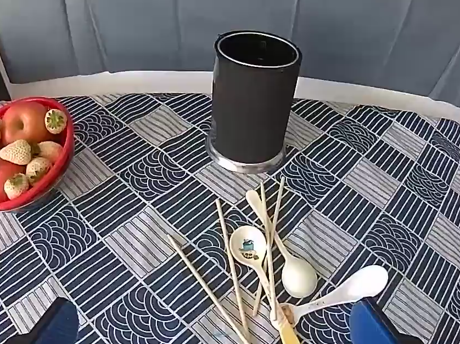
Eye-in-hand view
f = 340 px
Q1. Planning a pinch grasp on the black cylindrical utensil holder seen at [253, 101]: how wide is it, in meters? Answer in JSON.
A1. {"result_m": 0.10}

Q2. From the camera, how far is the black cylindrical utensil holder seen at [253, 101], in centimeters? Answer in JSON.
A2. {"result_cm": 38}

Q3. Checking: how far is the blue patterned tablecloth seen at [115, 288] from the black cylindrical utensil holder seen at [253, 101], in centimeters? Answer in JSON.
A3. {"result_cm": 26}

